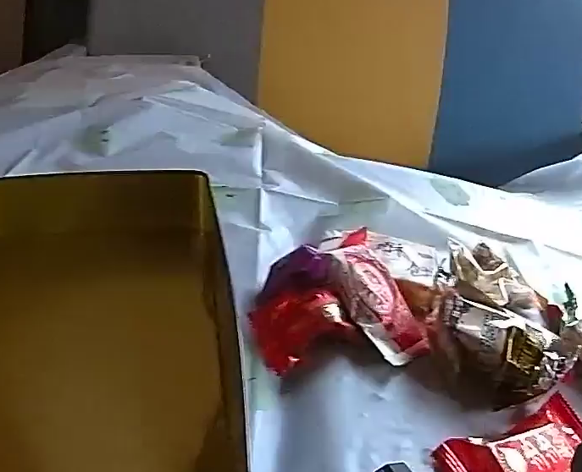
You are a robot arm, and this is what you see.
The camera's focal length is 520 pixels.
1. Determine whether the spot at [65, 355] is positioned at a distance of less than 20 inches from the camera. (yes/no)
yes
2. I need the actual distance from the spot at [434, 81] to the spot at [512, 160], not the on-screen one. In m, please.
0.241
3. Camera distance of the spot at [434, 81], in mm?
1023
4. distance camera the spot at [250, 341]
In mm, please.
306
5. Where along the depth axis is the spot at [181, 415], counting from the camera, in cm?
25.2
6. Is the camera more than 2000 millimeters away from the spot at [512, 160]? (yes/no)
no
